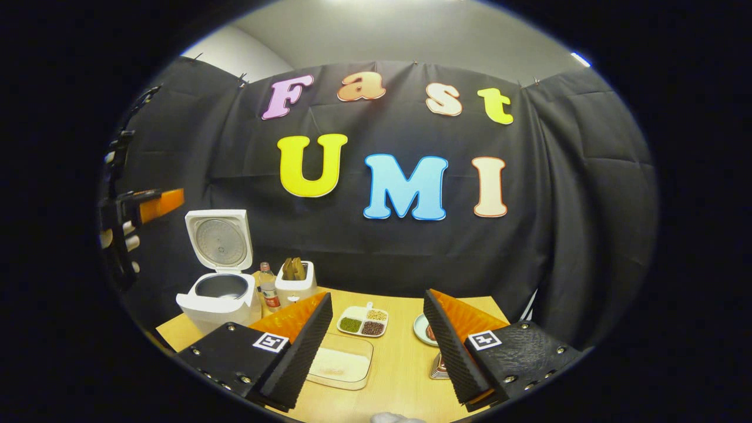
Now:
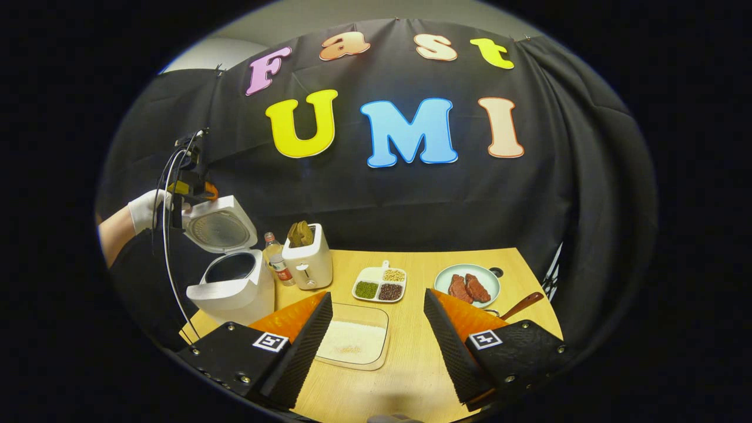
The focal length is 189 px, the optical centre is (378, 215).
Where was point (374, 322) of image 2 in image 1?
[357, 352]
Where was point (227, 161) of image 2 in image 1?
[231, 182]
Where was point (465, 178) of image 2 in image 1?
[450, 234]
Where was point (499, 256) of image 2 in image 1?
[474, 304]
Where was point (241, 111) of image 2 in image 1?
[254, 135]
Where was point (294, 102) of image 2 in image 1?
[305, 140]
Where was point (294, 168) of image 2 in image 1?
[295, 204]
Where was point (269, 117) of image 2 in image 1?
[280, 149]
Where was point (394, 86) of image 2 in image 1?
[399, 139]
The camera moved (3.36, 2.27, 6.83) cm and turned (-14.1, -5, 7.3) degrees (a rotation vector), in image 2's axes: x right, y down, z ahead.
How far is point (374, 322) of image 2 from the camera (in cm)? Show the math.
Same point in image 1: (357, 352)
Lens distortion: too large to triangulate
Estimated depth ~ 40.5 cm
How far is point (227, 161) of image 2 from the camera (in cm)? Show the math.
Same point in image 1: (231, 182)
Lens distortion: too large to triangulate
Estimated depth ~ 71.0 cm
